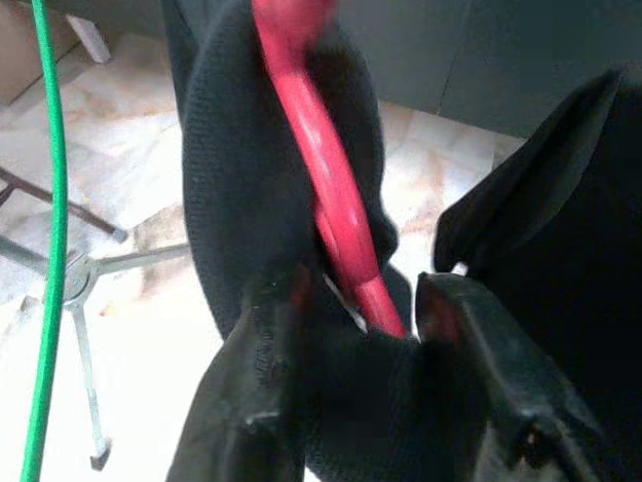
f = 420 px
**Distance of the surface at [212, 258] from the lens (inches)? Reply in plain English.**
The surface at [212, 258] is at a depth of 3.8 in.

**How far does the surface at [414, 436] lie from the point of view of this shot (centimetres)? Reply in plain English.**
The distance from the camera to the surface at [414, 436] is 8.5 cm.

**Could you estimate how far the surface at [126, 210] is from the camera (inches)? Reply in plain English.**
The distance between the lens and the surface at [126, 210] is 38.8 in.

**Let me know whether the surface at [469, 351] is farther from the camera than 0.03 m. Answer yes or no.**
Yes

